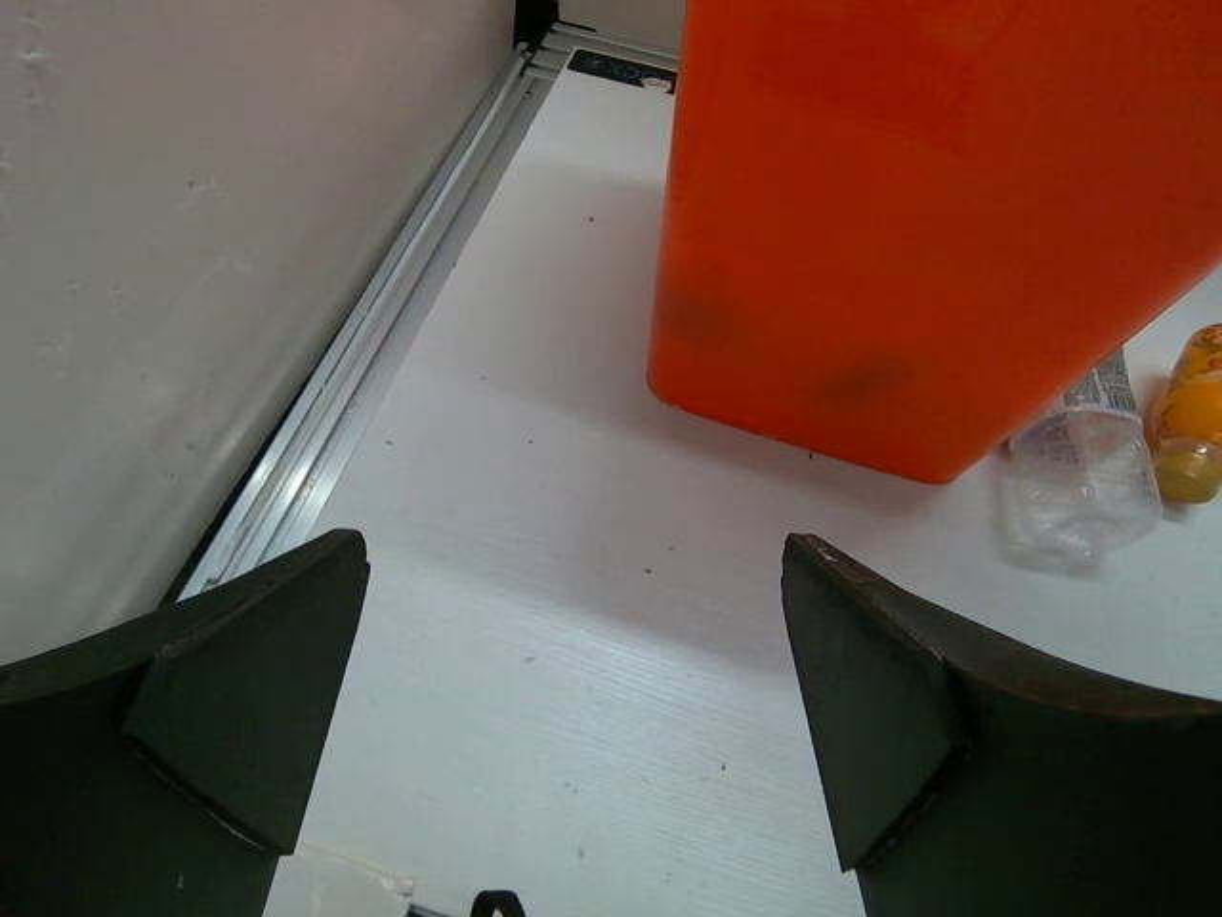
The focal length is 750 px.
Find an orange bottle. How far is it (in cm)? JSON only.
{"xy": [1188, 411], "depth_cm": 48.2}
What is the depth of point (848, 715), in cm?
11.0
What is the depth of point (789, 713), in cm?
42.7
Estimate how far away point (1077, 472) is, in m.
0.457
